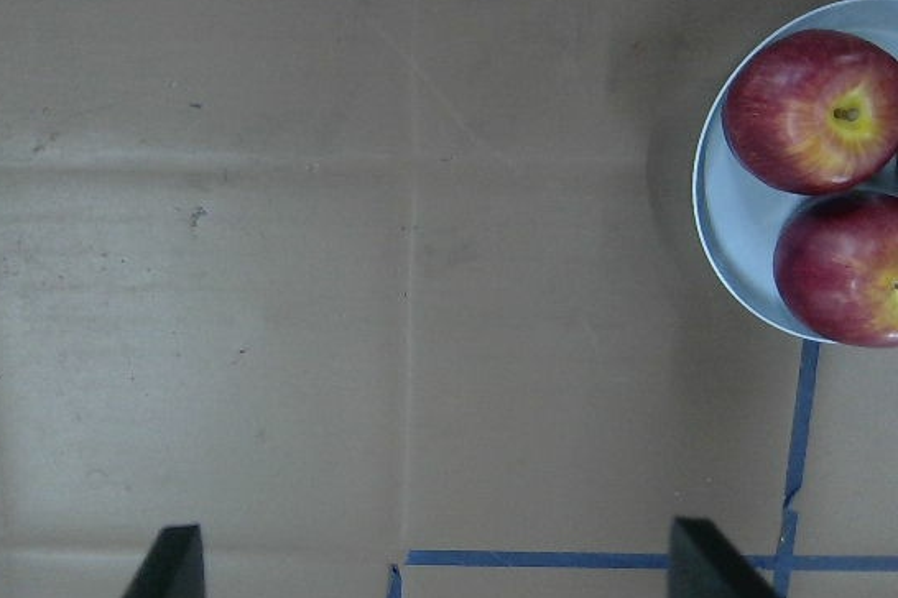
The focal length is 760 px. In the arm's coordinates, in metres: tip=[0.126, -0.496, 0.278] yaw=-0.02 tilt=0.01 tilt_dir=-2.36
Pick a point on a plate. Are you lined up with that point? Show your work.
Plate: pixel (739, 214)
Spot straight below the gripper: (403, 315)
Error right in the picture ≈ 0.179 m
Error up in the picture ≈ 0.054 m
Picture right, in the arm's axes = (cos(yaw), sin(yaw)) = (cos(-0.02), sin(-0.02)) = (1.000, -0.020)
Picture up, in the arm's axes = (-sin(yaw), cos(yaw)) = (0.020, 1.000)
Move = error right × picture right + error up × picture up = 0.179 × (1.000, -0.020) + 0.054 × (0.020, 1.000) = (0.180, 0.050) m
Target = tip + move = (0.126, -0.496) + (0.180, 0.050) = (0.306, -0.446) m
Length of the move = √(0.180² + 0.050²) = 0.187 m
Lined up (within 0.02 m)? 0.187 ≥ 0.02, so no
